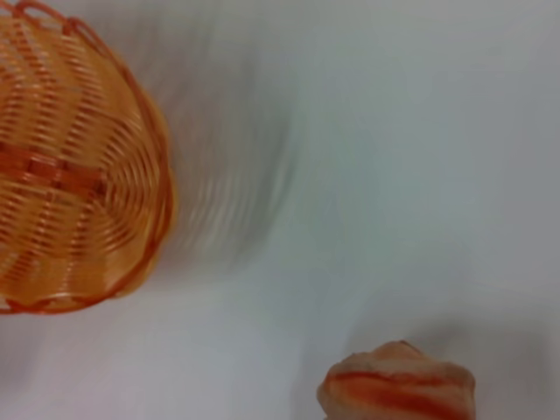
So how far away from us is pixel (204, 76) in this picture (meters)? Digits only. 0.26
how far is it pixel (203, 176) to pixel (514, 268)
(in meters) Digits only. 0.14
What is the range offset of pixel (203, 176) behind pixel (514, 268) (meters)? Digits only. 0.05
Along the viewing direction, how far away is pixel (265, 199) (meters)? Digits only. 0.24
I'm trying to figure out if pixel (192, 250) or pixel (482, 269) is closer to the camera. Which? pixel (482, 269)
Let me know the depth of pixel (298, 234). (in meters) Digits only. 0.23
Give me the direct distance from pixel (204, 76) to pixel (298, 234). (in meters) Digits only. 0.09
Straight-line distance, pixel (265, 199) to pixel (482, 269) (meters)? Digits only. 0.10
